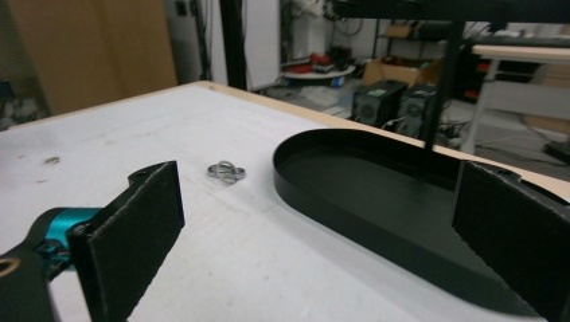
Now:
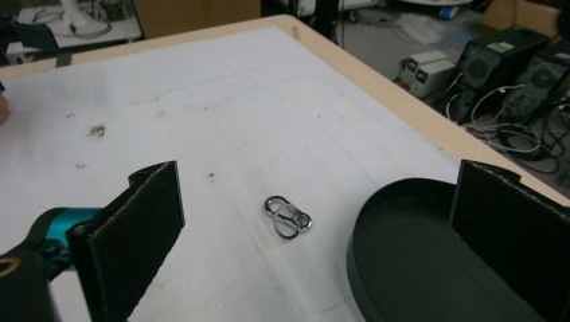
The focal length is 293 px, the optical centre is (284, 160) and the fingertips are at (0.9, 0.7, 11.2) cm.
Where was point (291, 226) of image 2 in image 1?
[231, 177]
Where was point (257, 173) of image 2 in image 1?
[198, 159]
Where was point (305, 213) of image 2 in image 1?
[240, 168]
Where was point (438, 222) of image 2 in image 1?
[338, 157]
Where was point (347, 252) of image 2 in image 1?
[274, 178]
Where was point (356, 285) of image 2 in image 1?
[287, 187]
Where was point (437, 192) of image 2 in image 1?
[329, 142]
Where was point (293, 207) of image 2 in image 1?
[231, 164]
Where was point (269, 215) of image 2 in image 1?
[212, 175]
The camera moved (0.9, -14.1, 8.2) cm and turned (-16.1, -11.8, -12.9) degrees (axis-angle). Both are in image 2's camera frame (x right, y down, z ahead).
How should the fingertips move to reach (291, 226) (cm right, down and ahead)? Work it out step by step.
In image 1: (231, 177)
Lens distortion: small
Without the rotation = (231, 177) rotated by (16.1, 11.8, 12.9) degrees = (298, 89)
Parallax in y = 89 − 226 = -137 px
Pixels from centre = 89 − 160 = -71 px
Depth = (focal length × move down − pixels from centre × move ahead) ÷ parallax = (293 × (-14.1) − (-71) × 8.2) ÷ (-137) = (-4131.3 − (-582.2)) ÷ (-137) = -3549.1 ÷ (-137) = 25.9 cm
Right of the camera = (x − centre x) × depth ÷ focal length = (291 − 284) × 25.9 ÷ 293 = 0.6 cm
Down from the camera = (y − centre y) × depth ÷ focal length = (226 − 160) × 25.9 ÷ 293 = 5.8 cm
From the fingertips = (right, down, depth) − fingertips = (0.6, 5.8, 25.9) − (0.9, 0.7, 11.2) = (-0.3, 5.1, 14.7) cm
Between the fingers? no
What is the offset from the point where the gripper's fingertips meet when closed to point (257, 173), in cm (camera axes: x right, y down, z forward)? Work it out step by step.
In image 1: (198, 159)
Lens distortion: small
Without the rotation = (198, 159) rotated by (16.1, 11.8, 12.9) degrees = (270, 63)
Parallax in y = 63 − 173 = -110 px
Pixels from centre = 63 − 160 = -97 px
Depth = (focal length × move down − pixels from centre × move ahead) ÷ parallax = (293 × (-14.1) − (-97) × 8.2) ÷ (-110) = (-4131.3 − (-795.4)) ÷ (-110) = -3335.9 ÷ (-110) = 30.3 cm
Right of the camera = (x − centre x) × depth ÷ focal length = (257 − 284) × 30.3 ÷ 293 = -2.8 cm
Down from the camera = (y − centre y) × depth ÷ focal length = (173 − 160) × 30.3 ÷ 293 = 1.3 cm
From the fingertips = (right, down, depth) − fingertips = (-2.8, 1.3, 30.3) − (0.9, 0.7, 11.2) = (-3.7, 0.6, 19.1) cm
Between the fingers? no
